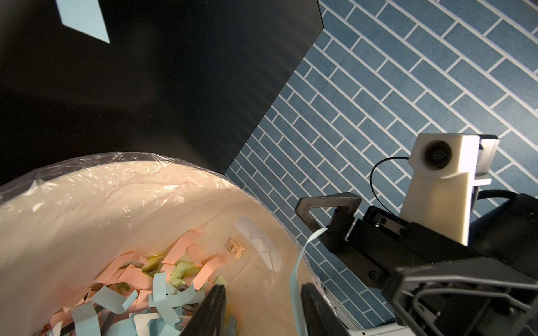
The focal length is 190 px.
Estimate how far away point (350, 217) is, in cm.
19.1
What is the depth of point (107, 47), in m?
0.13
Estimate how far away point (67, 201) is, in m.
0.12
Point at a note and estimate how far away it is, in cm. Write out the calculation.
Pixel: (187, 239)
Edge pixels: (165, 263), (195, 231)
Size in pixels = sqrt((195 - 165)^2 + (263 - 231)^2) = 44 px
Physical size: about 6.0 cm
Depth = focal length * physical size / size in pixels = 190 * 6.0 / 44 = 25.9 cm
